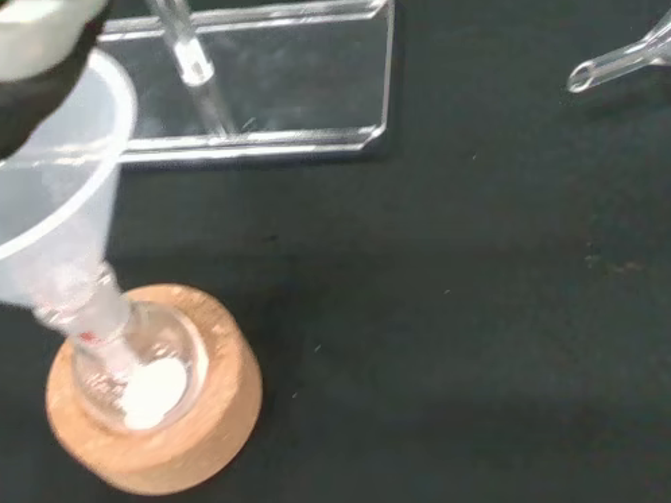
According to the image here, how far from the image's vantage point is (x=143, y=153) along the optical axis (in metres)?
0.42

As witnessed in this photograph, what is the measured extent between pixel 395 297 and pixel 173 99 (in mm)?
173

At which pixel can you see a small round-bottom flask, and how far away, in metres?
(128,367), 0.296 metres

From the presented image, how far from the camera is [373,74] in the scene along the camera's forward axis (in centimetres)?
41.8

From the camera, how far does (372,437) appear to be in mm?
314

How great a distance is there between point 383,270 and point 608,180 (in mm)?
104

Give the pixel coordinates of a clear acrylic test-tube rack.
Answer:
(262,77)

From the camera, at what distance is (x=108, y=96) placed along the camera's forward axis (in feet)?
0.74

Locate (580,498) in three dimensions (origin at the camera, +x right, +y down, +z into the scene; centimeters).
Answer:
(8.5, 8.6, 28.9)

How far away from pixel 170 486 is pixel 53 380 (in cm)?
6.3

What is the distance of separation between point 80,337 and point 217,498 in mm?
86

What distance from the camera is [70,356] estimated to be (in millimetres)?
324

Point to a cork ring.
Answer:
[173, 442]

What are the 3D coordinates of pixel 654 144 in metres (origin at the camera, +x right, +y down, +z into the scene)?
(0.138, -0.046, 0.368)

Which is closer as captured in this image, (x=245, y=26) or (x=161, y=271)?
(x=161, y=271)

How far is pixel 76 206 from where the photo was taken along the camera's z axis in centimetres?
19.7

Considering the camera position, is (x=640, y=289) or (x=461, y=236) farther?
(x=461, y=236)

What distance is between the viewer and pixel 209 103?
0.43 meters

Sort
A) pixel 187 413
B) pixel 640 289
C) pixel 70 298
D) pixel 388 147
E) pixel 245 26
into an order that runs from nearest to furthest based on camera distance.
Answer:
1. pixel 70 298
2. pixel 187 413
3. pixel 640 289
4. pixel 388 147
5. pixel 245 26

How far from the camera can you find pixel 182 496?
313 millimetres
